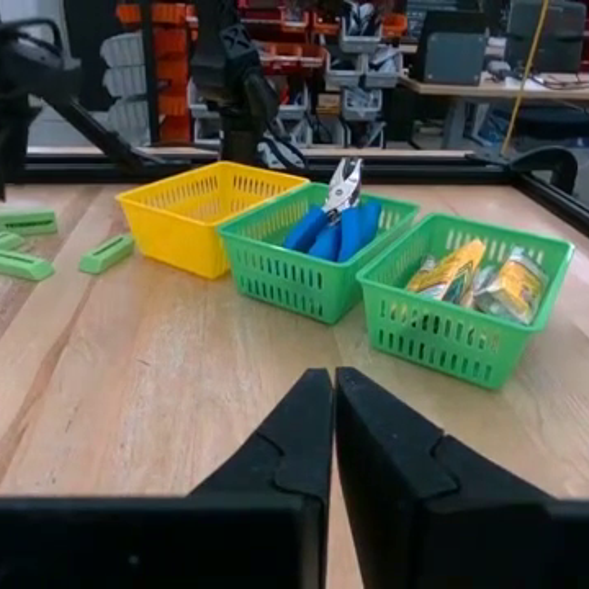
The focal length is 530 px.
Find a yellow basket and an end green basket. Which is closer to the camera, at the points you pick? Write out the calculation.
Yellow basket: pixel (172, 223), depth ≈ 43.4 cm
End green basket: pixel (457, 341), depth ≈ 32.1 cm
Compare the depths: 32.1 < 43.4
Answer: end green basket
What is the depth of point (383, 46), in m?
2.035
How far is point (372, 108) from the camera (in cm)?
210.9
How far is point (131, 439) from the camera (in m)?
0.287
